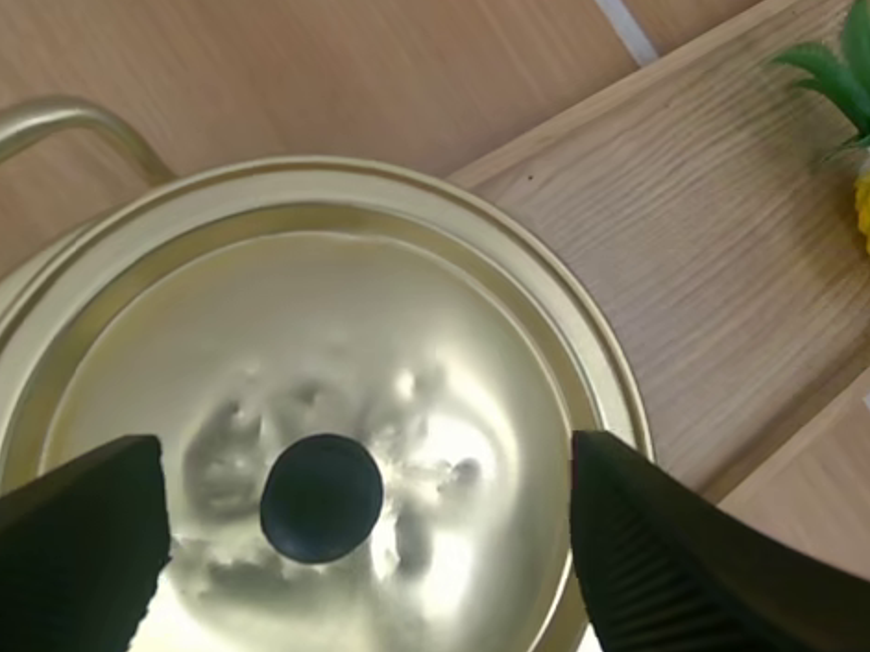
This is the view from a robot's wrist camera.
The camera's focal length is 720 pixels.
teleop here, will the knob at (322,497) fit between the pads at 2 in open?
Yes.
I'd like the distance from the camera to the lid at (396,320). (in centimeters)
18.7
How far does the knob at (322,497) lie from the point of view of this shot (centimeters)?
15.4
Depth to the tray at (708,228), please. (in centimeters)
30.0
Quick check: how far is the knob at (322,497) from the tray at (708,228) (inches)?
8.3
